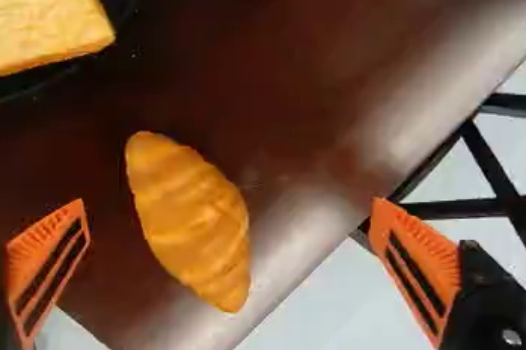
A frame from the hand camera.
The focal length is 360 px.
The span of the ridged golden croissant along its longest direction is 0.119 metres.
To grasp the ridged golden croissant, the gripper must open about 0.065 metres.
In this image, the depth of the ridged golden croissant is roughly 0.217 metres.
